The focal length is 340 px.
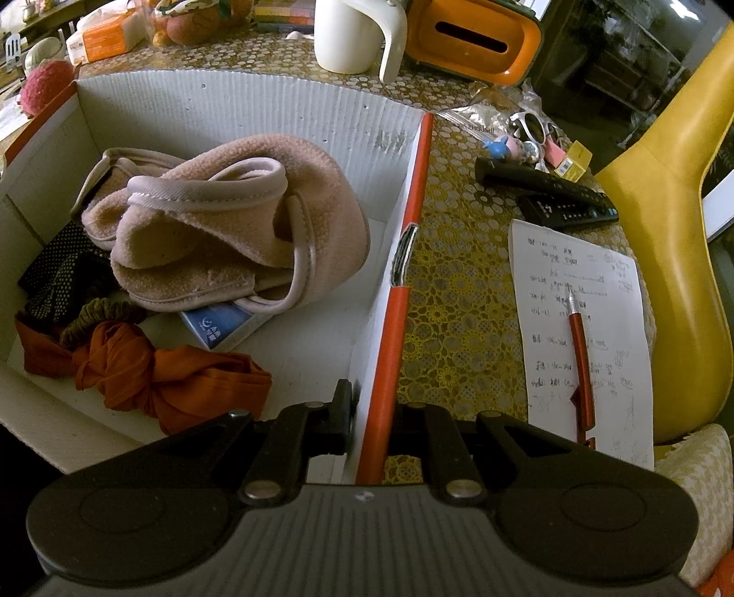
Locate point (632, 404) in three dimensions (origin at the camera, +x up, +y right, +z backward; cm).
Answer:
(-9.5, 25.9, -24.6)

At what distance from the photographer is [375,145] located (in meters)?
0.199

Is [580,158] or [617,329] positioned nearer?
[617,329]

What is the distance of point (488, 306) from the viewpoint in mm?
254

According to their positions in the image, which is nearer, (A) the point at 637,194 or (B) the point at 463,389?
(B) the point at 463,389

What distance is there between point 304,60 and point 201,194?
0.382m

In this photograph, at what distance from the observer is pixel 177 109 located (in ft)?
0.614

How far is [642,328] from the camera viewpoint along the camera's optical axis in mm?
280

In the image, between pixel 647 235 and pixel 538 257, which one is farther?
pixel 647 235

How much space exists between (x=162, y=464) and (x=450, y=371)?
7.87 inches

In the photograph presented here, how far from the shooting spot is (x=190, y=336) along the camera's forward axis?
0.199 m

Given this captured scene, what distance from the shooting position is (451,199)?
295 mm

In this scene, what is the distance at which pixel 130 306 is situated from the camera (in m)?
0.172

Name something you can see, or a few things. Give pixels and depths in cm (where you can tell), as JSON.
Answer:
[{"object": "yellow chair", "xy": [679, 230]}, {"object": "blue pack", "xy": [220, 322], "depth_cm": 18.3}, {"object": "orange cloth", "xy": [161, 372], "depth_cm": 14.8}, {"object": "black dotted cloth", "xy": [60, 271]}, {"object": "red pen", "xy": [581, 345], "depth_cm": 24.4}]

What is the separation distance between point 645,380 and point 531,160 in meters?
0.270

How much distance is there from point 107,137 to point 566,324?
1.395ft

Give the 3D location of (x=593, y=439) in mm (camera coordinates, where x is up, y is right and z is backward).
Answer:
(-103, 178, -207)

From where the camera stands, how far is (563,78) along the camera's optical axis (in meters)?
1.573
